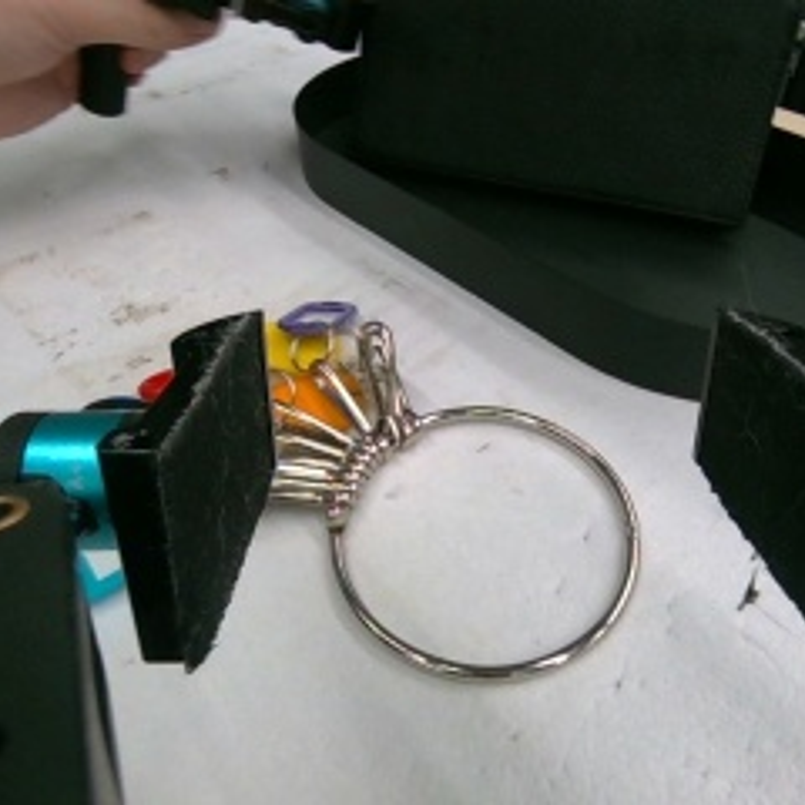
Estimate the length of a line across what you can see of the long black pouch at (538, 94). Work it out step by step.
Real span ~ 17.8 cm
Edges: (363, 81), (768, 112)
Apparent span = sqrt((768 - 363)**2 + (112 - 81)**2) = 406 px
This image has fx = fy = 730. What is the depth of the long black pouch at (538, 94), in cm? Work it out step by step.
Depth = focal length * real span / apparent span = 730 * 17.8 / 406 = 32.0 cm
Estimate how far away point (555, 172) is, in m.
0.320
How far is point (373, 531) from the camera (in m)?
0.204
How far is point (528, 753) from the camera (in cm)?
16.0
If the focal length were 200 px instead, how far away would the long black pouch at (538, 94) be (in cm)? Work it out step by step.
Depth = focal length * real span / apparent span = 200 * 17.8 / 406 = 8.8 cm
